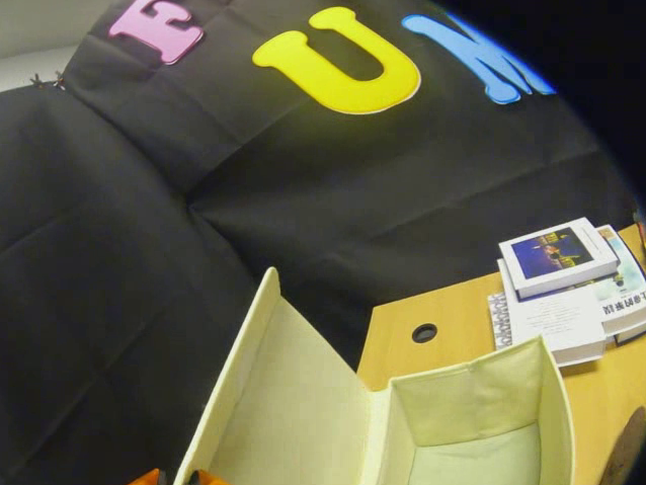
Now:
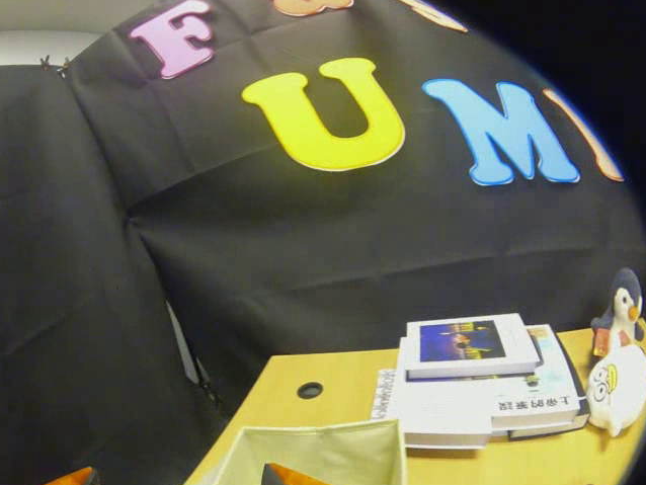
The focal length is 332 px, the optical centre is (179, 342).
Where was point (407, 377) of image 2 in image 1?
[518, 297]
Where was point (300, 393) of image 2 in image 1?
[415, 338]
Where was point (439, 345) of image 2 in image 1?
[536, 260]
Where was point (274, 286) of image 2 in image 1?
[357, 239]
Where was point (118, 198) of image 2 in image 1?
[173, 188]
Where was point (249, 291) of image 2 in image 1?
[333, 249]
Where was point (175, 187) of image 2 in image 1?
[224, 163]
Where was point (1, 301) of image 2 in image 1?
[90, 311]
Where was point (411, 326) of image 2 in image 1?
[503, 246]
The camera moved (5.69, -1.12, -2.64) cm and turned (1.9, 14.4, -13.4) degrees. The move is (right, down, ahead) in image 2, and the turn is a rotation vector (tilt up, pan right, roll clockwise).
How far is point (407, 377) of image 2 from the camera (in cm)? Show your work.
In image 1: (518, 297)
Lens distortion: too large to triangulate
Depth by eye ≈ 45.5 cm
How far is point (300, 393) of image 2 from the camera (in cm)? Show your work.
In image 1: (415, 338)
Lens distortion: too large to triangulate
Depth by eye ≈ 69.5 cm
